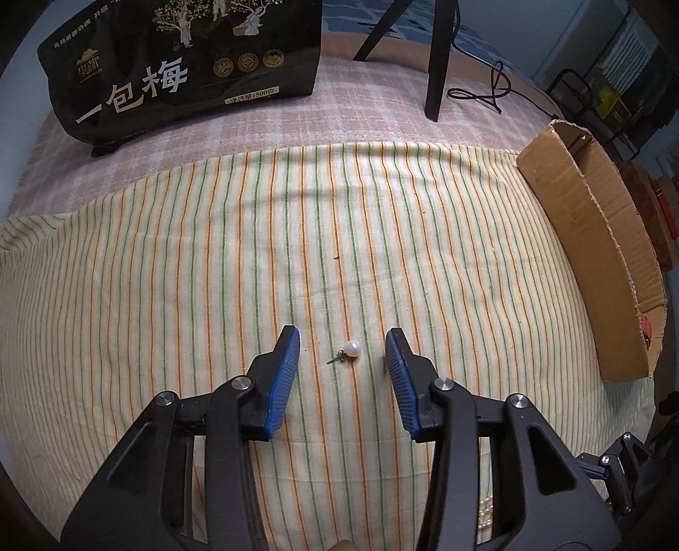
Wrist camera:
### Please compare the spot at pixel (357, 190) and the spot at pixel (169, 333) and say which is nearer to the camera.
the spot at pixel (169, 333)

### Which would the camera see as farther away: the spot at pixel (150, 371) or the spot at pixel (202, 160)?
the spot at pixel (202, 160)

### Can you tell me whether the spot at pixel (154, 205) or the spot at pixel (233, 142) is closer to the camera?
the spot at pixel (154, 205)

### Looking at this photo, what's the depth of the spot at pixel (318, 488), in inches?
4.0 inches

